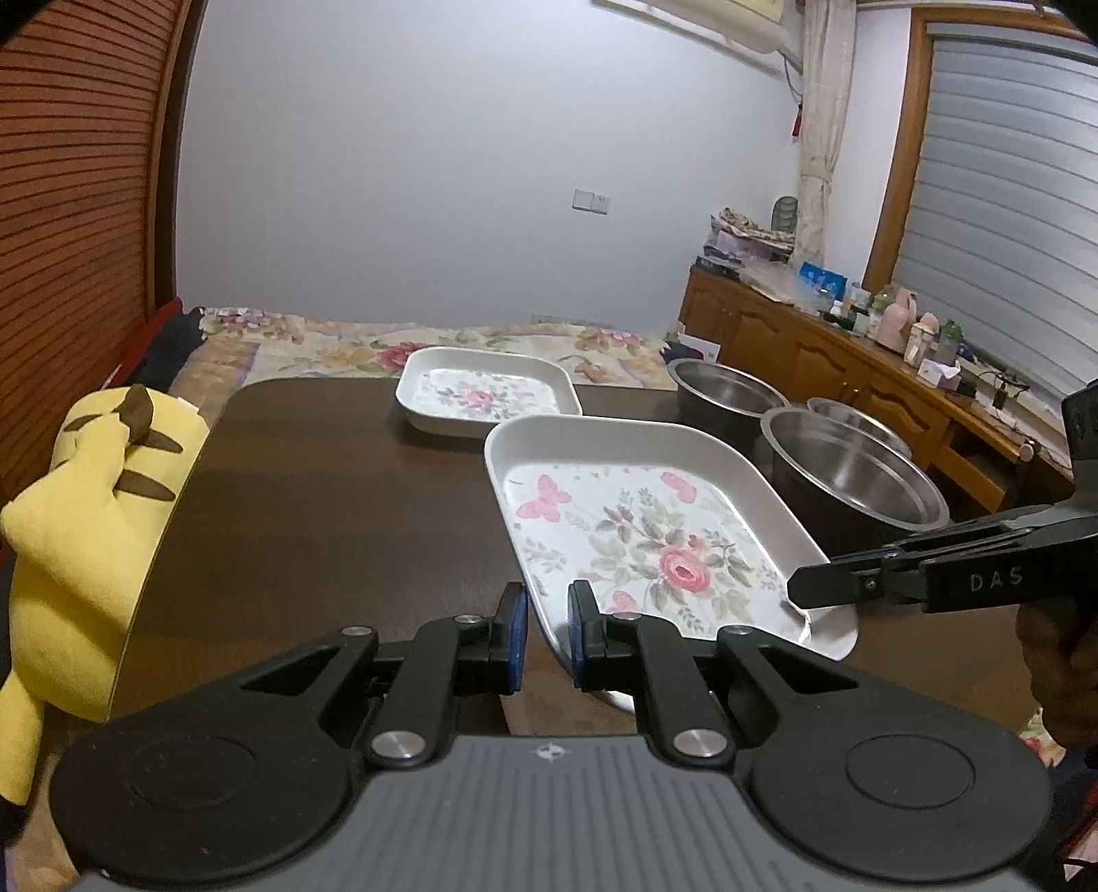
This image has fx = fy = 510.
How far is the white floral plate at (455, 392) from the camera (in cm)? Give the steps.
Real span ≈ 15.3 cm
Opposite edges: (397, 387), (579, 402)
Apparent span = √((579 - 397)² + (402 - 387)²) = 183 px
Depth = focal length · real span / apparent span = 510 · 15.3 / 183 = 42.6 cm
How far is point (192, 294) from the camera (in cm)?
171.3
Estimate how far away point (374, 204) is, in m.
1.790
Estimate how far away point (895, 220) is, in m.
1.555
